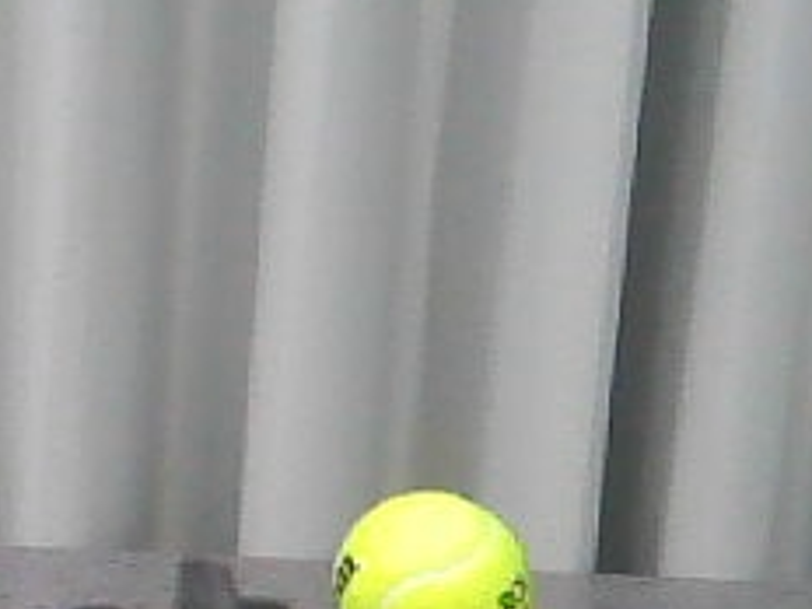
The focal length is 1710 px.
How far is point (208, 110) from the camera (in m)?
0.69
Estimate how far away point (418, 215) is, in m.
0.70
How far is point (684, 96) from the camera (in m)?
0.68
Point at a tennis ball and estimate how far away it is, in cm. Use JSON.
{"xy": [432, 575], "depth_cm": 55.8}
